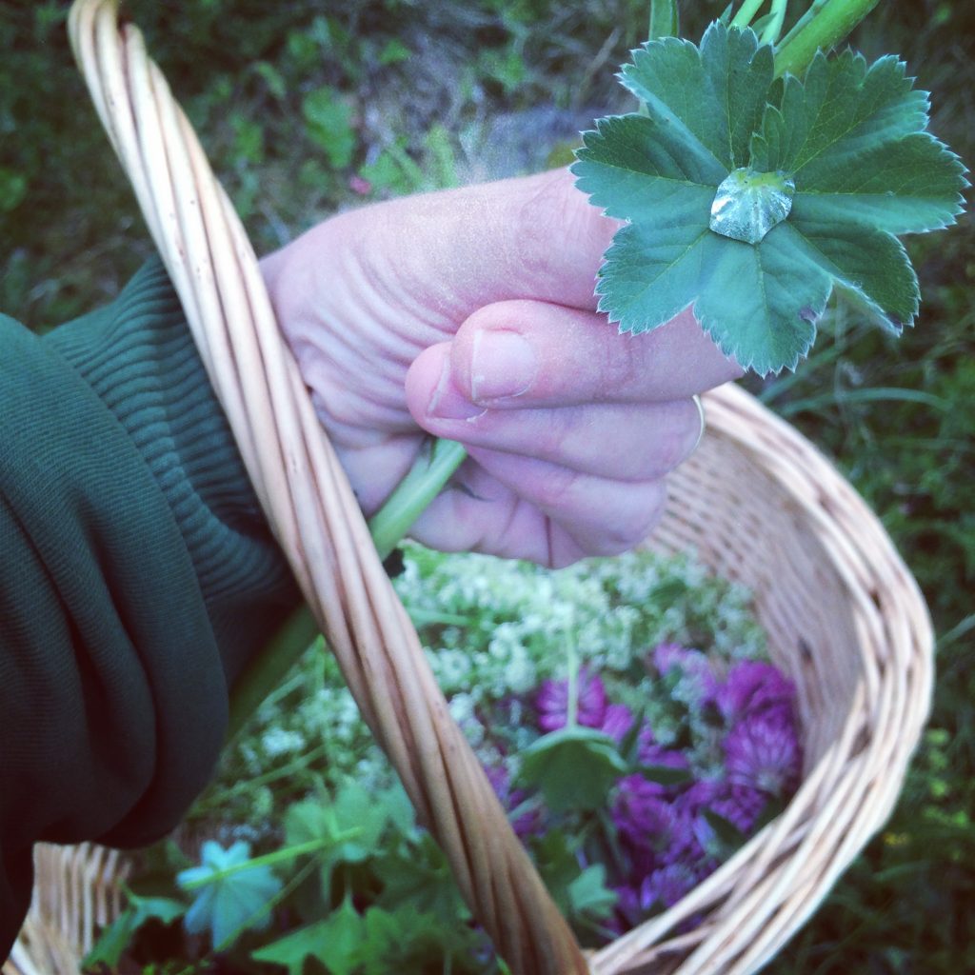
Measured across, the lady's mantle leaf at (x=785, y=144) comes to 6.8 centimetres.
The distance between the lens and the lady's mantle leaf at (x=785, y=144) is 27.1 centimetres.
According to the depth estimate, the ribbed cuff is 38.2 centimetres from the camera.
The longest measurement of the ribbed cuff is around 9.6 centimetres.
